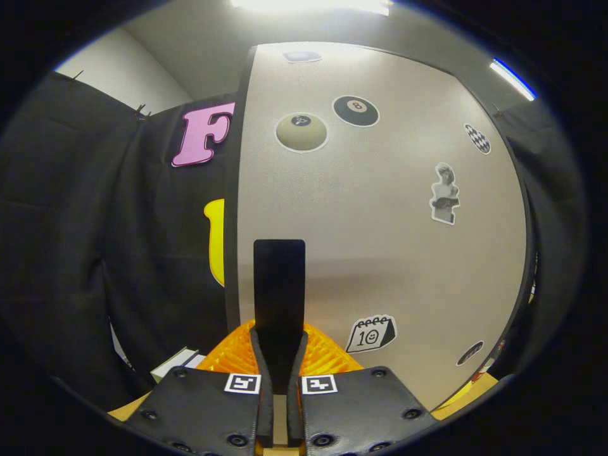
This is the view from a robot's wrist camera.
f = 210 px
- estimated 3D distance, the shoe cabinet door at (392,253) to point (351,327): 82 mm
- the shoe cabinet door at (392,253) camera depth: 169 mm
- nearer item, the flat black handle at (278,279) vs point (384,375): point (384,375)
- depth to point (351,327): 158 mm
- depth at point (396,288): 166 mm
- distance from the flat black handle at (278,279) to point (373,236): 92 mm
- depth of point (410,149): 182 mm
